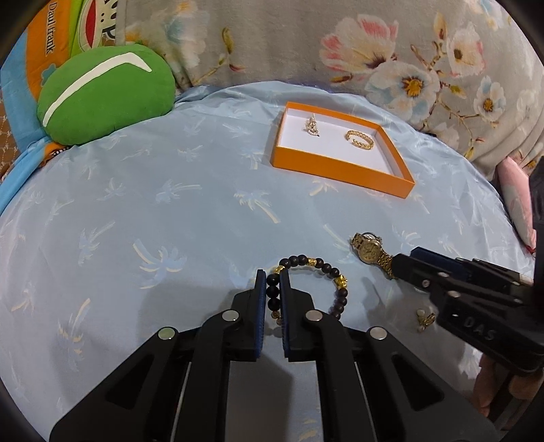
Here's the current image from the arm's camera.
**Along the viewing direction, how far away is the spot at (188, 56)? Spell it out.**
Thirty-six centimetres.

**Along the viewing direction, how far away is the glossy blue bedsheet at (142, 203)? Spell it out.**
Eighteen centimetres.

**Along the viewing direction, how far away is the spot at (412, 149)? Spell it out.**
Thirty-eight centimetres.

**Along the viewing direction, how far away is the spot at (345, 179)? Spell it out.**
Twenty-six centimetres.

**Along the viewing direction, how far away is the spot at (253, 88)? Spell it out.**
Forty-one centimetres.

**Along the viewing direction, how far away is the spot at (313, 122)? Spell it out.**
Thirty-six centimetres.

